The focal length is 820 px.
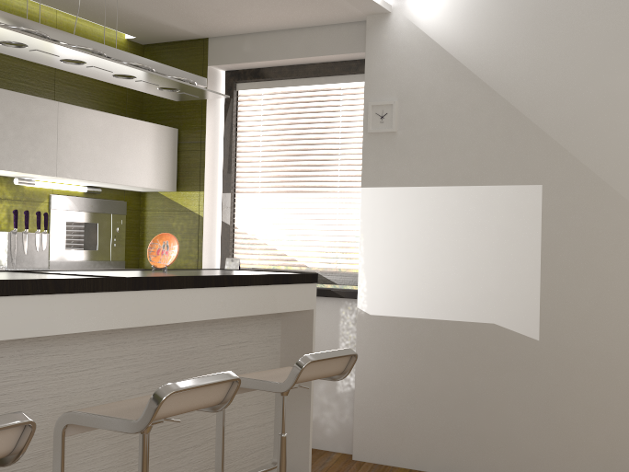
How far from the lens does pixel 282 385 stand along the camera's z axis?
3.15m

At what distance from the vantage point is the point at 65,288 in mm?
2901

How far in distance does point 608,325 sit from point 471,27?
1811 millimetres

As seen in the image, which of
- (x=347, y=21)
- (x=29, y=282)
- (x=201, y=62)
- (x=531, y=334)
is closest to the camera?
(x=29, y=282)

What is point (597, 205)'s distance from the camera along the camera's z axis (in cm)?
420

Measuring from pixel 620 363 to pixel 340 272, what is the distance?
1.87m

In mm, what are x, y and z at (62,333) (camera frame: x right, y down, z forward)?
(-877, 342, 2898)

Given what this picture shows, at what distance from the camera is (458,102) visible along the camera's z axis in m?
4.61

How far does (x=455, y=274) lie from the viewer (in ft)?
15.0

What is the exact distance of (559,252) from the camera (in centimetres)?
429

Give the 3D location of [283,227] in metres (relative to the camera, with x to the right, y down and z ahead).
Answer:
(-0.21, -0.05, 5.53)

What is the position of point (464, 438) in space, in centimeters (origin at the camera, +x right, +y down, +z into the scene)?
(85, 114, 452)

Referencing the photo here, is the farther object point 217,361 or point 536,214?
point 536,214

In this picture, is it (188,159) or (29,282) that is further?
(188,159)

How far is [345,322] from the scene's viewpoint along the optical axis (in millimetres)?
5050

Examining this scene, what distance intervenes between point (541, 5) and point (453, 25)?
0.50m

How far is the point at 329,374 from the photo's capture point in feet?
11.1

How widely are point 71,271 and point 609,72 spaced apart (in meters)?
2.84

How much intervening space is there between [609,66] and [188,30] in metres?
2.71

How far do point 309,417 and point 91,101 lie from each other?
2.58m

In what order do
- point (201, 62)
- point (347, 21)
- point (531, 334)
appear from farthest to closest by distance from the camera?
point (201, 62) → point (347, 21) → point (531, 334)

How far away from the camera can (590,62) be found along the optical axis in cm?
424

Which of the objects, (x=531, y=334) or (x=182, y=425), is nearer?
(x=182, y=425)
